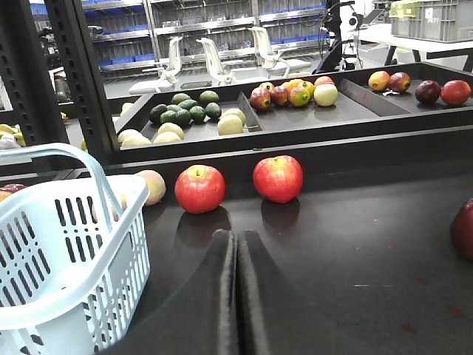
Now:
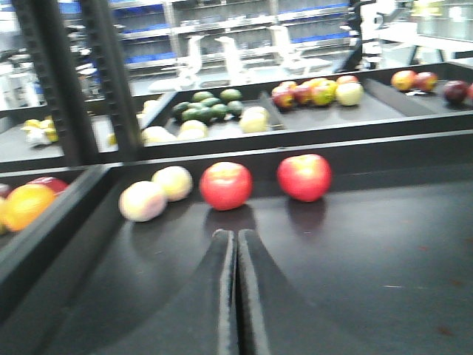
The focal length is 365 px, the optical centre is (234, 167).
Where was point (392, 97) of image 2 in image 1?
[367, 97]
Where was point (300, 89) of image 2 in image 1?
[278, 90]
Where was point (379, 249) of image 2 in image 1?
[349, 248]
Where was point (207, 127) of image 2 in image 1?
[184, 129]
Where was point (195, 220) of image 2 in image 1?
[169, 224]
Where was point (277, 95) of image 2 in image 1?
[255, 96]
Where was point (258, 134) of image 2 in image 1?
[234, 136]
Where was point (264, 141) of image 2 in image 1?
[240, 143]
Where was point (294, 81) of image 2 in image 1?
[271, 82]
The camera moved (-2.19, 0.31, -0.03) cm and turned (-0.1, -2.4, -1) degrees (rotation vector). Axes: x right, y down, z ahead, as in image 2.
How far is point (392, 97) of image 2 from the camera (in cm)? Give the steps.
Match in image 1: (367, 97)
Lens distortion: small
With the camera's turn undone = (367, 97) rotated by (0.1, 2.4, 1) degrees = (386, 98)
Shift in x = 386 - 392 = -6 px, too small to triangulate
Depth ≈ 125.8 cm
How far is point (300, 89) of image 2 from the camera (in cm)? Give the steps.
Match in image 1: (278, 90)
Lens distortion: small
With the camera's turn undone = (278, 90) rotated by (0.1, 2.4, 1) degrees = (295, 90)
Shift in x = 295 - 300 = -5 px, too small to triangulate
Depth ≈ 139.7 cm
